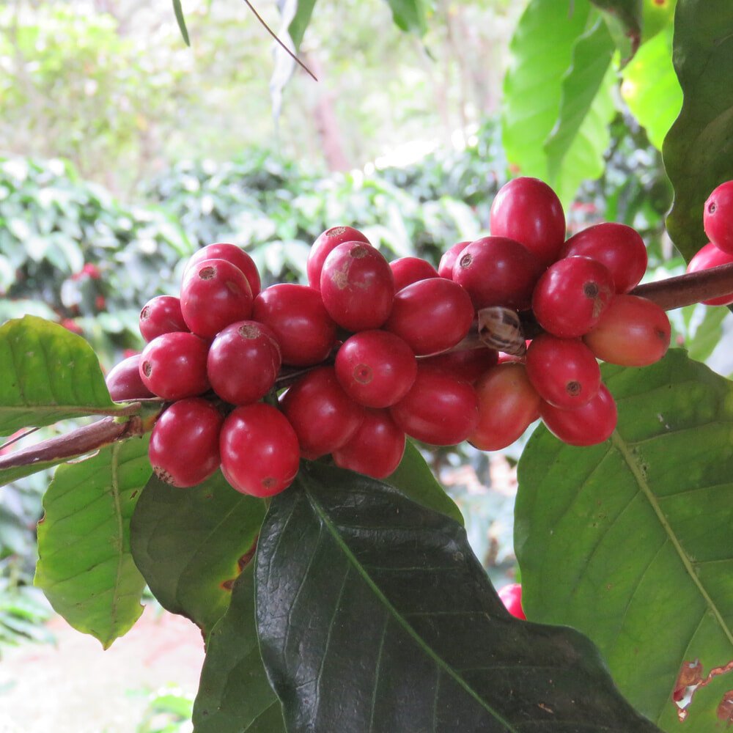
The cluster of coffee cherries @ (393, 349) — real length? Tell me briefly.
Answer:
Roughly 9.4cm.
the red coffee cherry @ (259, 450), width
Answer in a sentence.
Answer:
I'd put it at 1.2cm.
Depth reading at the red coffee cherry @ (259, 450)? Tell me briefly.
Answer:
Approximately 17.7cm.
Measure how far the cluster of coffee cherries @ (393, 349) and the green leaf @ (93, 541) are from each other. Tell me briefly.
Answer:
About 7.8cm apart.
